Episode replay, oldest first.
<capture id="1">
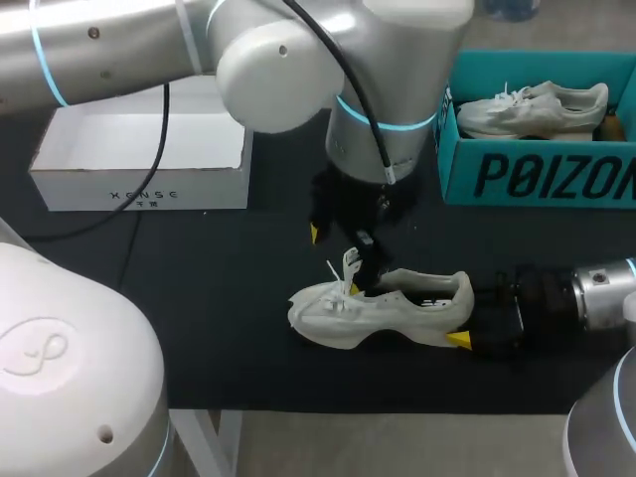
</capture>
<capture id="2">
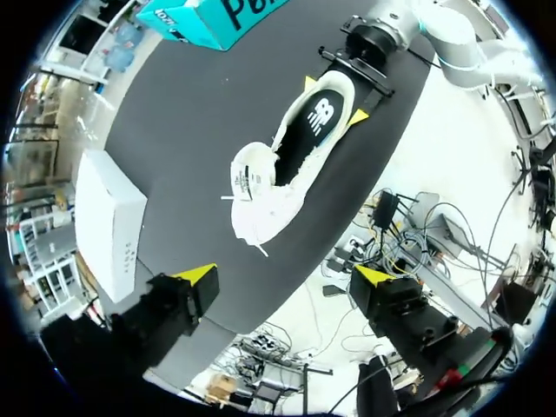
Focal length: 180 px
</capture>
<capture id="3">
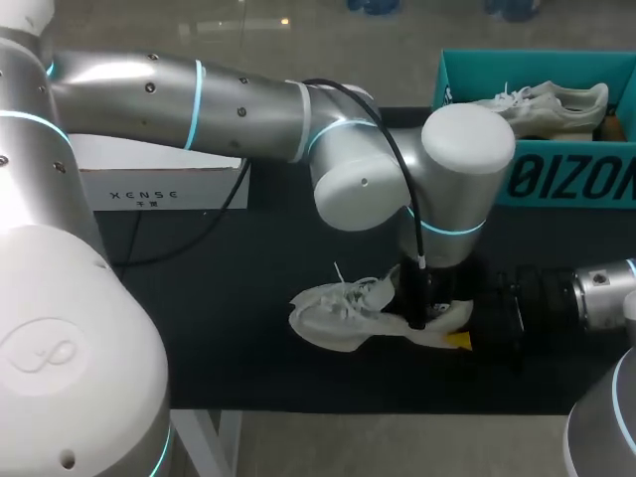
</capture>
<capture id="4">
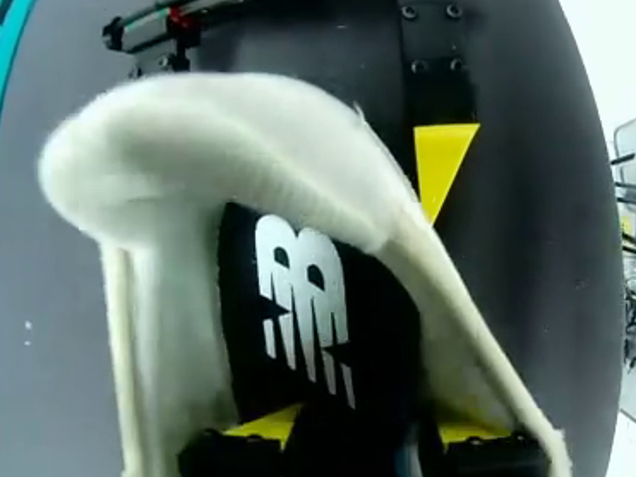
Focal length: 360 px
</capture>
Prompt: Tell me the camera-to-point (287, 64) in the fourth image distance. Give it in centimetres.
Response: It's roughly 16 cm from the lens.

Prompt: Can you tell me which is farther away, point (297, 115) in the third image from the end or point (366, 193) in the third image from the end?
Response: Point (366, 193) in the third image from the end.

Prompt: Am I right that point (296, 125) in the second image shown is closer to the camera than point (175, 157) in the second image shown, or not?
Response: Yes

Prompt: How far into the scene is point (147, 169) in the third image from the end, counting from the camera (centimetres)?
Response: Point (147, 169) in the third image from the end sits about 35 cm away.

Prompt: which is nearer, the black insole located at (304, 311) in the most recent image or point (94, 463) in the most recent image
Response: Pretty sure it's the black insole located at (304, 311) in the most recent image.

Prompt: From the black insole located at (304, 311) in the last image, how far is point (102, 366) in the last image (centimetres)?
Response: I get 14 cm.

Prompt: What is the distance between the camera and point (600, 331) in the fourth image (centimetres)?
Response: The camera is 13 cm from point (600, 331) in the fourth image.

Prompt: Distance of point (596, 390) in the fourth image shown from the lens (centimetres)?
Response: That's 13 cm.

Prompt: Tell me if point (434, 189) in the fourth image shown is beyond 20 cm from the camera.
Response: No

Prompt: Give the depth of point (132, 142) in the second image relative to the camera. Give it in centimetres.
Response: Approximately 34 cm.

